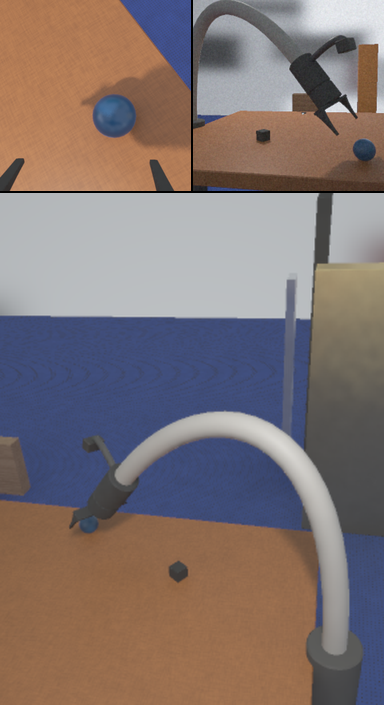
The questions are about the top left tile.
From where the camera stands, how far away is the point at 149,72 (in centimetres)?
21.2

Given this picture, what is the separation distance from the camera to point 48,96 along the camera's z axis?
0.767 feet

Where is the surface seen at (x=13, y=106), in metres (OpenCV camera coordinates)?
(-0.100, 0.014, 0.242)

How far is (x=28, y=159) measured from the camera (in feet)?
0.73

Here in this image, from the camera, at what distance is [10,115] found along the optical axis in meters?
0.24

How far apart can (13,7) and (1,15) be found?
21 millimetres

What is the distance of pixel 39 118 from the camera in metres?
0.23

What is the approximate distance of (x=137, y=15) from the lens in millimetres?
1090

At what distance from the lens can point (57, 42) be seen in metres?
0.25

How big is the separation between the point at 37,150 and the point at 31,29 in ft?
0.52

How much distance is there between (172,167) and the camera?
0.606 feet

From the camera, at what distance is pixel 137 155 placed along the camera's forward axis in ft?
0.64

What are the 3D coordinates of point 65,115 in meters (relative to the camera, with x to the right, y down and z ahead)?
(-0.034, 0.023, 0.223)

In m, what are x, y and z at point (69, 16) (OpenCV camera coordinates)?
(-0.033, -0.102, 0.254)
